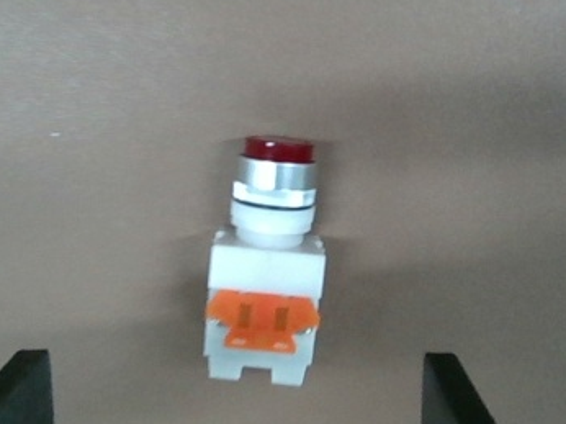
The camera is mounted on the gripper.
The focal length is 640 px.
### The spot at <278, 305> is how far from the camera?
208 millimetres from the camera.

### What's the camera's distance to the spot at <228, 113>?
225 millimetres or so.

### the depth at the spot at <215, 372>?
Looks like 222 millimetres.

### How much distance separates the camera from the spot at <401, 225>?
It's about 234 millimetres away.

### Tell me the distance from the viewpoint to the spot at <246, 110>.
Somewhere near 225 millimetres.

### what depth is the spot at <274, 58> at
Estimated at 221 millimetres.

